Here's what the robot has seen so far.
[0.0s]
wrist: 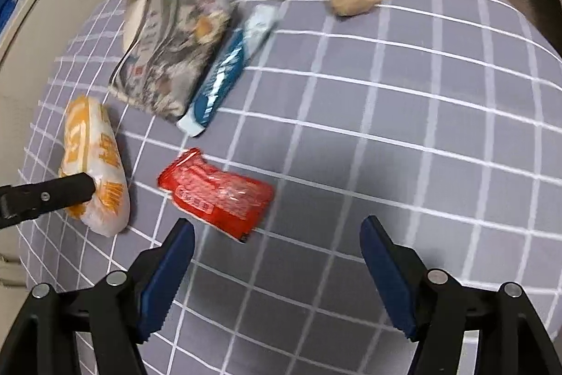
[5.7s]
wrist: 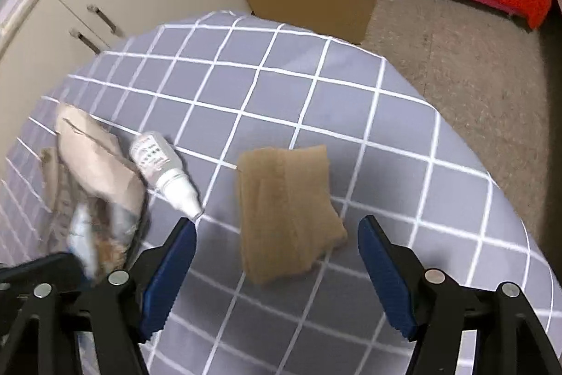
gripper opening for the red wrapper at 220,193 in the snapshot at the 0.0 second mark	3 cm
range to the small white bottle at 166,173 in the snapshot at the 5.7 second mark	15 cm
